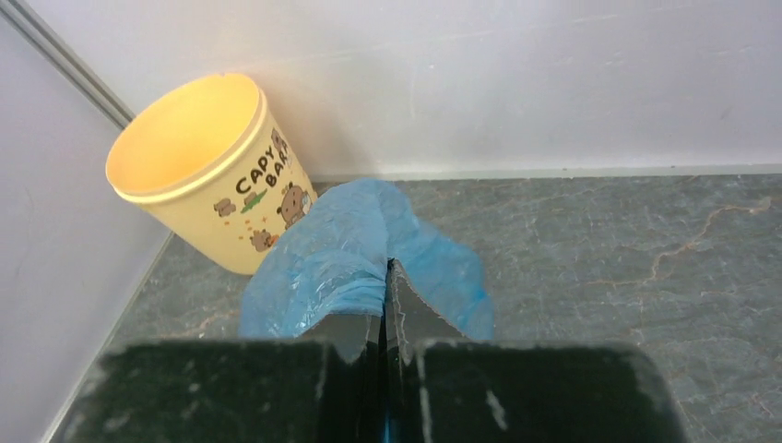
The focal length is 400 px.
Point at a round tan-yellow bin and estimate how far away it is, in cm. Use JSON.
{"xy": [207, 117], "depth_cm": 63.1}
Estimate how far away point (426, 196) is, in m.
0.671
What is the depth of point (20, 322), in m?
0.626
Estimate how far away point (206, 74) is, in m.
0.650
